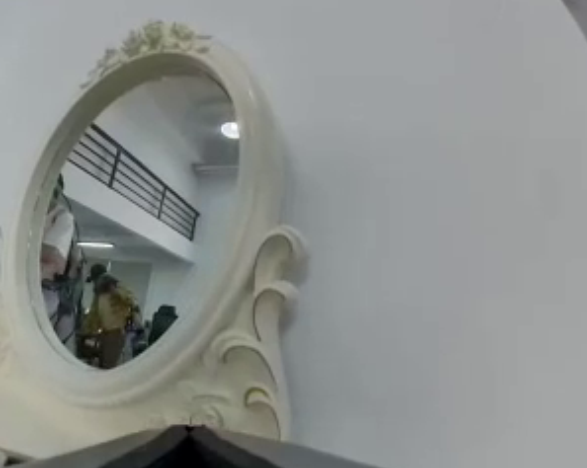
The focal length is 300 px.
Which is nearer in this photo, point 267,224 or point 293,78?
point 267,224

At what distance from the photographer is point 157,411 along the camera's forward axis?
0.297 meters

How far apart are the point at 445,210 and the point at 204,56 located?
1.403 feet

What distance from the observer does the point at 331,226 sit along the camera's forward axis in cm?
39.7

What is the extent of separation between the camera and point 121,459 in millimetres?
60

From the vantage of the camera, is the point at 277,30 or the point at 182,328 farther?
the point at 277,30

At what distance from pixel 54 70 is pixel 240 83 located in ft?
2.092

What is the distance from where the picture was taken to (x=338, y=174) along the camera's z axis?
41.1 centimetres

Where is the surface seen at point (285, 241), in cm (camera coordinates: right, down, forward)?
(-0.9, 0.9, 34.2)

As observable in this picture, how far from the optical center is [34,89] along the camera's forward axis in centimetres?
61.3

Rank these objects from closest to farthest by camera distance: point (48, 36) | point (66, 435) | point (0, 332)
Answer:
point (66, 435) → point (0, 332) → point (48, 36)

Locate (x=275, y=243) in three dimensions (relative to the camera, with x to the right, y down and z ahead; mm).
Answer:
(-20, 11, 343)

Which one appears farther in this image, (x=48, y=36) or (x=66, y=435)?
(x=48, y=36)

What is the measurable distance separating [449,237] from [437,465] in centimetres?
27.6

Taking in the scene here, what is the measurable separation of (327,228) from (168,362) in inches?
10.27

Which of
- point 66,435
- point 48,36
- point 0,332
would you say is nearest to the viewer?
point 66,435

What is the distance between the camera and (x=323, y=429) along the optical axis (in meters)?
0.336

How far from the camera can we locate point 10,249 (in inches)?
15.72

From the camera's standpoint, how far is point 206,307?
1.070 ft

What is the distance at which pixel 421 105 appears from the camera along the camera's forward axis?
434 mm

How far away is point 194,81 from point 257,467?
580 mm

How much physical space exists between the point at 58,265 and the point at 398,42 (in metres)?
0.714

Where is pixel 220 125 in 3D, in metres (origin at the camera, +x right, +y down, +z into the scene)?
(-0.108, -0.175, 0.459)
